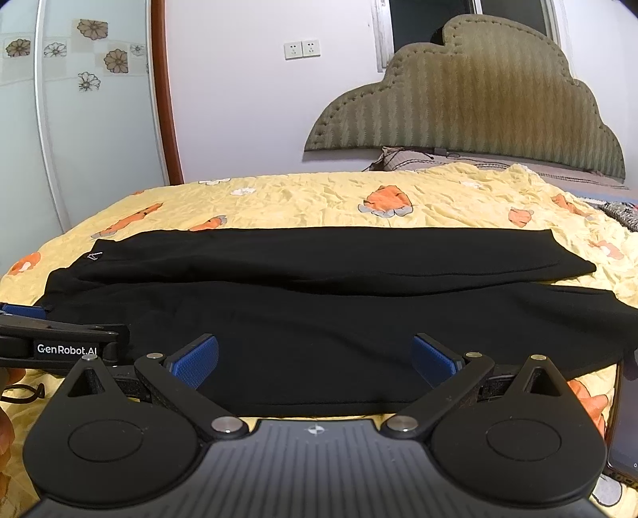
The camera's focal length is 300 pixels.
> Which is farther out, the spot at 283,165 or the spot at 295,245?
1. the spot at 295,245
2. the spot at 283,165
2
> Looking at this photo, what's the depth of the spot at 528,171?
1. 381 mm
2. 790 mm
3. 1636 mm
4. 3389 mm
2
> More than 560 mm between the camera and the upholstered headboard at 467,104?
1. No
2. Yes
2
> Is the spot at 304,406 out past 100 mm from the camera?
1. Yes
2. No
1
